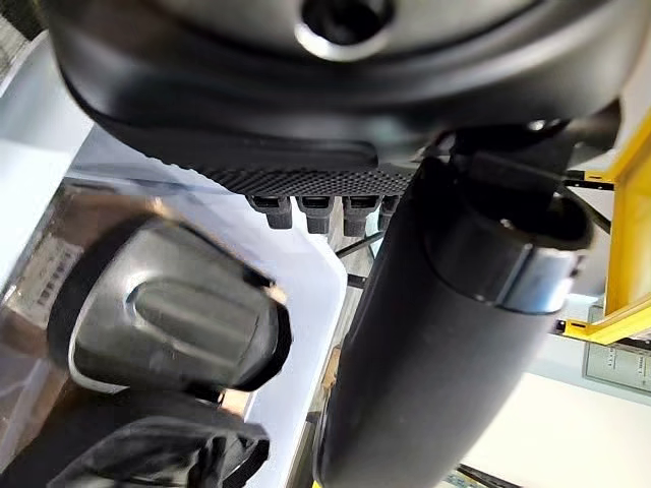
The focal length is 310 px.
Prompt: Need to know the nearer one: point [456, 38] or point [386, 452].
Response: point [456, 38]

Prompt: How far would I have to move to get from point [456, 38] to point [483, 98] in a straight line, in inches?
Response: around 0.4 inches

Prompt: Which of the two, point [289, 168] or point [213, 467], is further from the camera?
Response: point [213, 467]

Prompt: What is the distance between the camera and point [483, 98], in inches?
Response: around 1.8 inches

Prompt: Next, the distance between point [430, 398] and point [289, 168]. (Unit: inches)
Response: around 2.5 inches

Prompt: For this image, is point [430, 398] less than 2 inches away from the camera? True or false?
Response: false

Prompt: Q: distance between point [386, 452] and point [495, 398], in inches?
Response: around 1.4 inches

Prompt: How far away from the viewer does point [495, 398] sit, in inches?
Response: around 2.9 inches

